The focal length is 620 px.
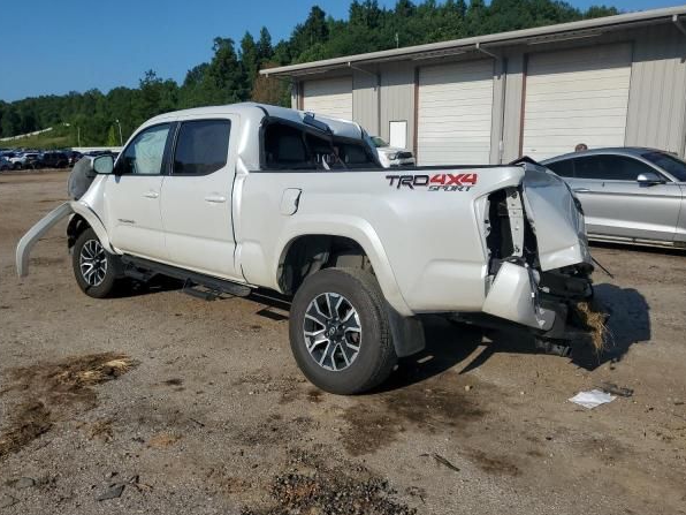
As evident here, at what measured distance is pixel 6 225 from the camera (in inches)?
569

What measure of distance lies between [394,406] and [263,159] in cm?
221

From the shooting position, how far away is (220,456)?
3421 millimetres

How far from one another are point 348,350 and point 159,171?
2.79m

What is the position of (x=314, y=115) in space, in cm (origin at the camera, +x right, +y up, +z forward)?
(-27, 135, 590)

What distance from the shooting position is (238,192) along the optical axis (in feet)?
15.8

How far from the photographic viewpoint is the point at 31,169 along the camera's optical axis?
5426 centimetres

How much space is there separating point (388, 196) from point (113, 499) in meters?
2.25

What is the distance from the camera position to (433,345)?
5.38m

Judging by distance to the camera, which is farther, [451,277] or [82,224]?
[82,224]

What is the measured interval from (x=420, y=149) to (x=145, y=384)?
18.5 metres

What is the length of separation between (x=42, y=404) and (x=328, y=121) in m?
3.50

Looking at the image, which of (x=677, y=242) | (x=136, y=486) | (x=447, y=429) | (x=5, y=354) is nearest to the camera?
(x=136, y=486)

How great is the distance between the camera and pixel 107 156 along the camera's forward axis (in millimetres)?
6208

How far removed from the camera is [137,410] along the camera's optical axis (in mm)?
4018

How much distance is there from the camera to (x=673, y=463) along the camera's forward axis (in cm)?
335

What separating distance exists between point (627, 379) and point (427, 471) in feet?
6.89

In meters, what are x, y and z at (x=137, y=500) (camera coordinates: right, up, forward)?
(-1.00, -1.18, 3.00)

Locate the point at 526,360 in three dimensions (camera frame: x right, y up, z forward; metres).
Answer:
(1.48, -0.82, 4.99)

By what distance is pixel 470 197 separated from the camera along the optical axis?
11.5 feet

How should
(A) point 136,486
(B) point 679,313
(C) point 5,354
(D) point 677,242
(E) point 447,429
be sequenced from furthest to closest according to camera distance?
(D) point 677,242 → (B) point 679,313 → (C) point 5,354 → (E) point 447,429 → (A) point 136,486

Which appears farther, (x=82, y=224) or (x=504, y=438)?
(x=82, y=224)
